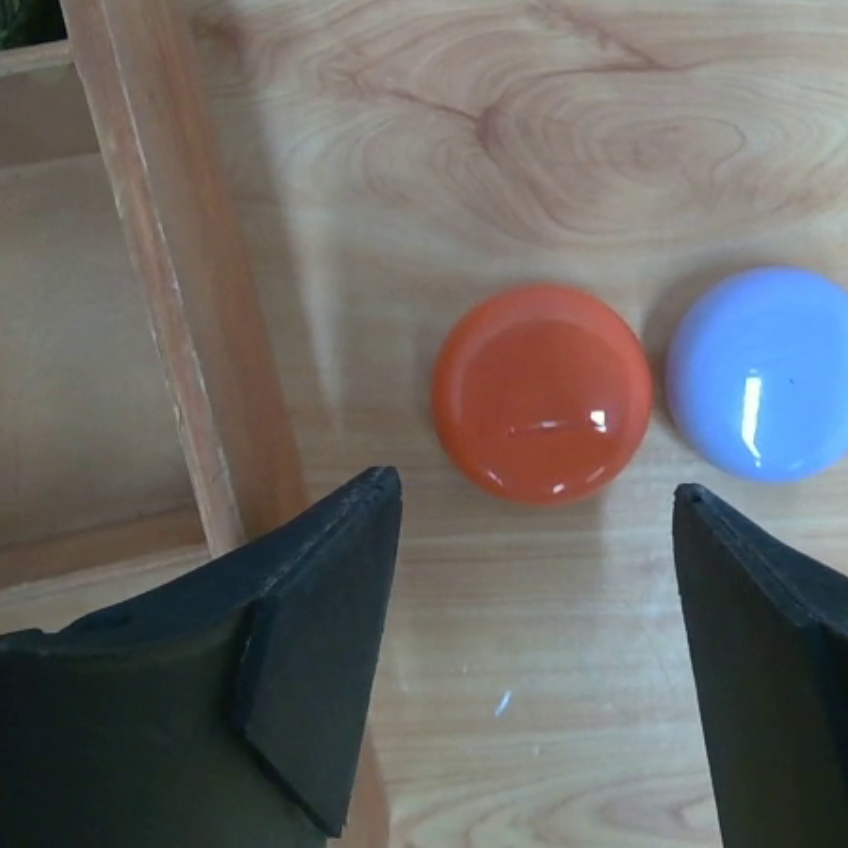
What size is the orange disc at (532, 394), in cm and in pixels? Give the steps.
Actual size ≈ 4.8 cm
Opposite edges: (433, 394), (652, 394)
Size in the image = 652 − 433 = 219 px
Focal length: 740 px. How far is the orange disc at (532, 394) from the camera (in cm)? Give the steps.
Distance = focal length × actual size ÷ size in the image = 740 × 4.8 ÷ 219 = 16.2 cm
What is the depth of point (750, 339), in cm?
16.1
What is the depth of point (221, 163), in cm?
16.1
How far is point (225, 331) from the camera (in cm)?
14.2
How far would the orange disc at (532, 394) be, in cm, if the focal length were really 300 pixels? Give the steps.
Distance = focal length × actual size ÷ size in the image = 300 × 4.8 ÷ 219 = 6.6 cm
